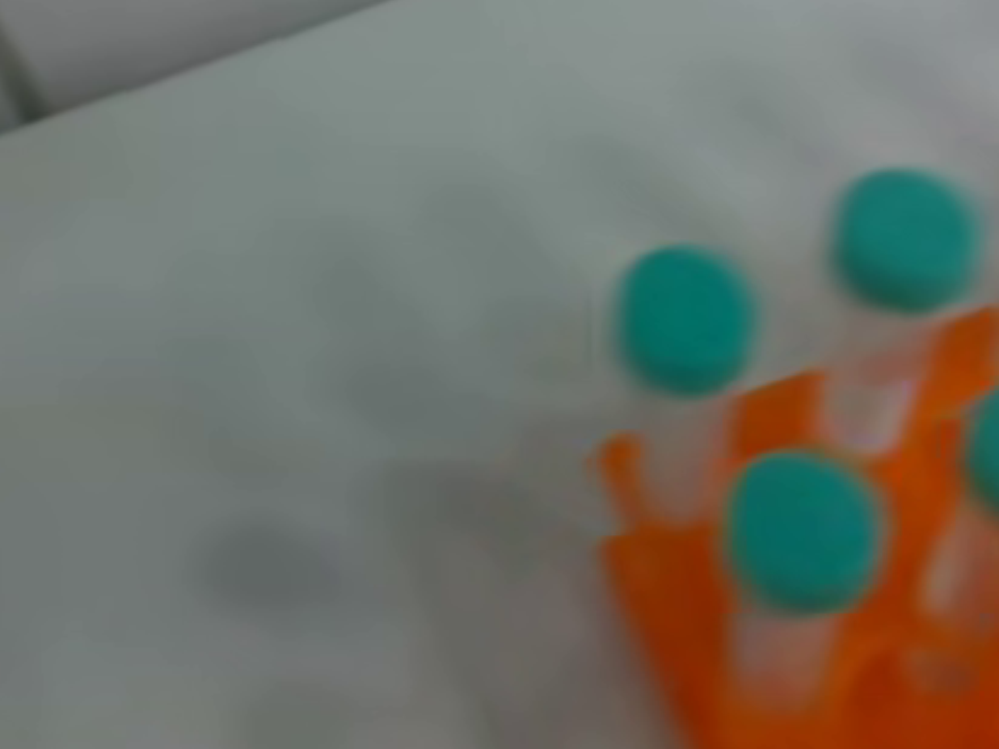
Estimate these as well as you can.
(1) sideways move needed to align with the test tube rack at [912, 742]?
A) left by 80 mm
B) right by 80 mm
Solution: B
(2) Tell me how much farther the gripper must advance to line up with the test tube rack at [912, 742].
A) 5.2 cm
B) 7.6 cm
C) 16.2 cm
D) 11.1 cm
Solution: D
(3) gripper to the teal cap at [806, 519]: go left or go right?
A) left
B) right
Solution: B
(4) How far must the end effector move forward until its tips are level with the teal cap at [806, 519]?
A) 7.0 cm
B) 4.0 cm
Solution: A
